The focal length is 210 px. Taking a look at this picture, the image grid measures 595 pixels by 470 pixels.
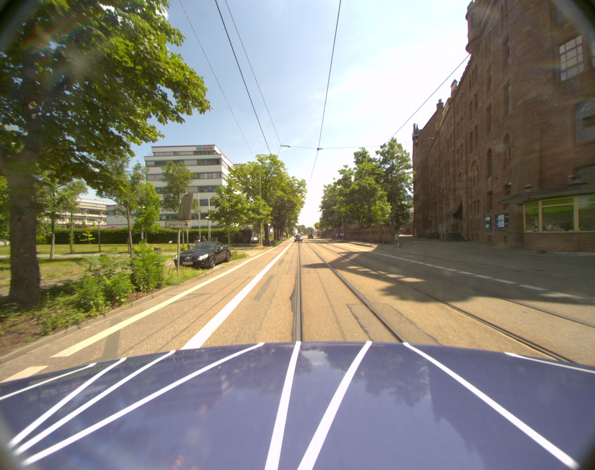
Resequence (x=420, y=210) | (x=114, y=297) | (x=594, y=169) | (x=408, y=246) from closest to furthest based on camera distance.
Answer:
(x=114, y=297), (x=594, y=169), (x=408, y=246), (x=420, y=210)

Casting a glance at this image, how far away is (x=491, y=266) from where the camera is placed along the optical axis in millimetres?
9669

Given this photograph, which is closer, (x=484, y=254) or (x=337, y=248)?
(x=484, y=254)

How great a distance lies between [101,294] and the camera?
4751mm

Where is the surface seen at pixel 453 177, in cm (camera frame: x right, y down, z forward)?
(2163, -839, 2928)

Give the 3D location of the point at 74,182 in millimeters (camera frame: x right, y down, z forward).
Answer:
(-5208, -1274, 4863)

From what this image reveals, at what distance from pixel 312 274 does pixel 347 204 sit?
31.4 metres

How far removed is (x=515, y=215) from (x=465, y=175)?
13138mm

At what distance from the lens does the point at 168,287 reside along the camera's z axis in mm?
6738

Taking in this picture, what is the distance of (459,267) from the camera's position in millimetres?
9747

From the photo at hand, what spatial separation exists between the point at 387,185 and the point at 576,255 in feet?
127

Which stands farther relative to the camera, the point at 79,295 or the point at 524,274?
the point at 524,274

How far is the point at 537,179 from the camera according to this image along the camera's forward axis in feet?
42.9

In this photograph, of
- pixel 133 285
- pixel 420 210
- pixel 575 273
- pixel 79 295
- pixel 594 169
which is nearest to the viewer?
pixel 79 295

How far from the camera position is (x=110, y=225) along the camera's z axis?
50.3 meters

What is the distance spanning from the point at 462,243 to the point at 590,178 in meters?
11.5

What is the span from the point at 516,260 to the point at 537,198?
10.4 ft

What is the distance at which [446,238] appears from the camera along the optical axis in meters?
26.3

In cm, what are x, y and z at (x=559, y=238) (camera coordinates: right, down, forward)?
(1262, 5, 1012)

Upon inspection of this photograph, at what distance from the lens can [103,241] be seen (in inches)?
1644

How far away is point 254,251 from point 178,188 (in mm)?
9722

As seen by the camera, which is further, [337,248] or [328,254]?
[337,248]

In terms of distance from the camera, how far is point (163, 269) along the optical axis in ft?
20.1
